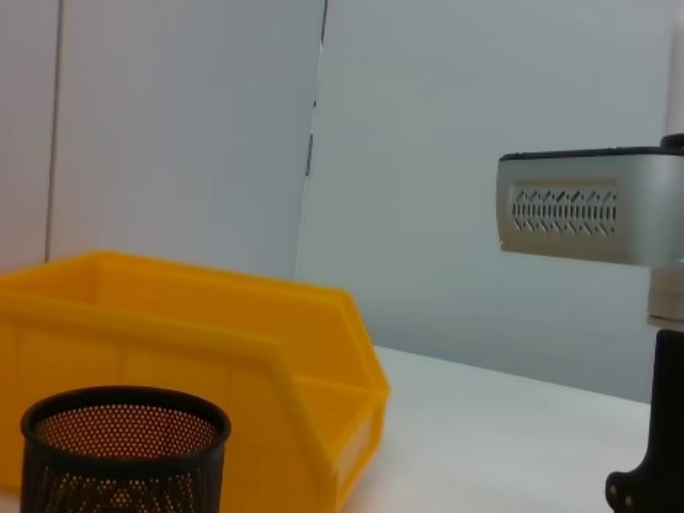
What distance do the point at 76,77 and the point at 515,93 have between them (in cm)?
48.3

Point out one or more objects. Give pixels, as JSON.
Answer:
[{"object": "yellow trash can", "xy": [195, 382]}, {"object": "black mesh pen holder", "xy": [125, 491]}]

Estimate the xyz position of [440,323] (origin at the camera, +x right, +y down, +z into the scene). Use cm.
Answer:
(10.4, 7.1, 94.4)

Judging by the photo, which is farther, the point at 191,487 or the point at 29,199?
the point at 29,199

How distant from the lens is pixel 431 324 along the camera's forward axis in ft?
3.103

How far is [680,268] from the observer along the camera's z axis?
1.137 ft

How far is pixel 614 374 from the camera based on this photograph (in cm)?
92.7

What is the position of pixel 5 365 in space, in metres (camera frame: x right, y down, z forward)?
(-0.184, 0.060, 0.484)

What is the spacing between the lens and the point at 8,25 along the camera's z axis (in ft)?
1.634

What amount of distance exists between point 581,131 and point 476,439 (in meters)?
0.373

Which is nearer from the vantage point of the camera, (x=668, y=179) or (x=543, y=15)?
(x=668, y=179)

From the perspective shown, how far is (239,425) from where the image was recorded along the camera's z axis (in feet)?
1.474

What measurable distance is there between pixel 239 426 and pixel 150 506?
121 mm

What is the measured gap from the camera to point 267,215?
86.9 cm

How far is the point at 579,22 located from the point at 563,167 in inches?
22.70

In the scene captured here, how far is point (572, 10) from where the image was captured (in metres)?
0.879

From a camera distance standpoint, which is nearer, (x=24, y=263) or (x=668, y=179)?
(x=668, y=179)

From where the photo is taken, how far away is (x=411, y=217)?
3.063ft
